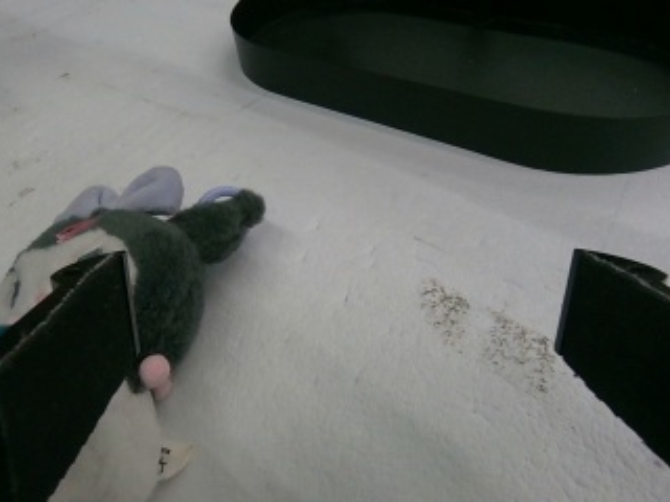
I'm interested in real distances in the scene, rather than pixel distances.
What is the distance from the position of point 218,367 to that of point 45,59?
33.9 centimetres

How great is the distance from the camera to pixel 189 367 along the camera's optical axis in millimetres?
158

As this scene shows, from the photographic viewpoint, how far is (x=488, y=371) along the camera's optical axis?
0.506 ft

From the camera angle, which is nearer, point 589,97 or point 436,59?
point 589,97

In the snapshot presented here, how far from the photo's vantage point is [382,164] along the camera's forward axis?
0.763 feet

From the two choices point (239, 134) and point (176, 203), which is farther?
point (239, 134)

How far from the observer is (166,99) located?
29.1 cm

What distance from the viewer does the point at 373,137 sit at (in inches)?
9.81

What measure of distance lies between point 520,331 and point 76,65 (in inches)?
14.26

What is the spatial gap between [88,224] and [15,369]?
0.092m

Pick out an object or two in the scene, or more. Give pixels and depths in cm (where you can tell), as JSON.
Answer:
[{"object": "tray", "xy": [493, 99]}, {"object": "doll", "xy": [158, 268], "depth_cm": 13.1}]

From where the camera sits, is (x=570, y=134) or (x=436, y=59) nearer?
(x=570, y=134)

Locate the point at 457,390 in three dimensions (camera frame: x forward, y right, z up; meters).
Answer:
(0.150, 0.039, -0.045)

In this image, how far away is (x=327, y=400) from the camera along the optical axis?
149 mm

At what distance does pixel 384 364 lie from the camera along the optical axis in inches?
6.18

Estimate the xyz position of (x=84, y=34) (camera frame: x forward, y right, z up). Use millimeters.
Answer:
(381, -221, 192)

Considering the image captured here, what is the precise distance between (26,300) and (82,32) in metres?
0.378

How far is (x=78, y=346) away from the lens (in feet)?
0.225
